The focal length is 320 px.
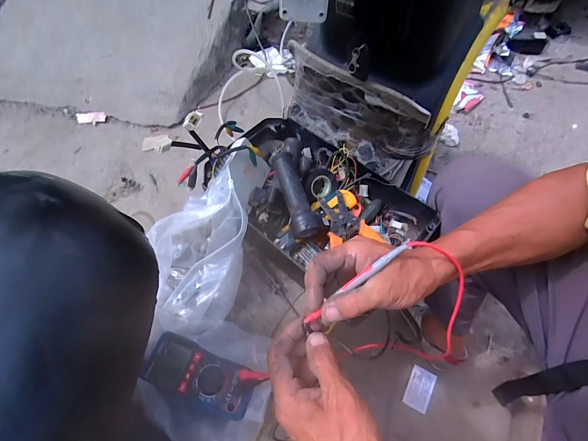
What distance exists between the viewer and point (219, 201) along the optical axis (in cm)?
42.9

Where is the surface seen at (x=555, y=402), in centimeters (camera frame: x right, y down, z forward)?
(37.5, 26.2, 45.4)

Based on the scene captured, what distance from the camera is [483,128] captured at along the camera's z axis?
3.526ft

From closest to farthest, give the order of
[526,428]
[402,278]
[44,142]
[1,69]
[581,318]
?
[402,278] < [581,318] < [526,428] < [44,142] < [1,69]

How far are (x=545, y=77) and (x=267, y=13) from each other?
3.511 feet

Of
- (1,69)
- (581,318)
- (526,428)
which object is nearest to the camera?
(581,318)

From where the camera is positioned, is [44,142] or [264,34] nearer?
[44,142]

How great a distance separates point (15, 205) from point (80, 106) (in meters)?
1.26

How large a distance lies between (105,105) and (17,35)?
0.50 metres

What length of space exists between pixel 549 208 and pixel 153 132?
115.6cm

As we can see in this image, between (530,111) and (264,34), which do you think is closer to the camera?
(530,111)

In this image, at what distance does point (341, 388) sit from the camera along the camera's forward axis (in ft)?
0.86

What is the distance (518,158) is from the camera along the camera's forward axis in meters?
1.01

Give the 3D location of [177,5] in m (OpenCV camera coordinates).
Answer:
(-0.427, -0.791, 1.162)

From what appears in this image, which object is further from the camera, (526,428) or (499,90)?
(499,90)

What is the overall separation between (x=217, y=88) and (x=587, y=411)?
1.29 metres

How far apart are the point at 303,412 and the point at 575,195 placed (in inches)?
14.39

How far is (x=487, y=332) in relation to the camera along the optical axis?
76.8 cm

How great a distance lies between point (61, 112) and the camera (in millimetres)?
1174

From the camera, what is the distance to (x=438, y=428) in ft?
2.24

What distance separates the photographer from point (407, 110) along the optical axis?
1.545 feet

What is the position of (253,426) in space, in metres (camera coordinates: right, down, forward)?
(-0.053, 0.264, 0.406)

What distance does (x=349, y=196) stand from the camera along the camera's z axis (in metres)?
0.52
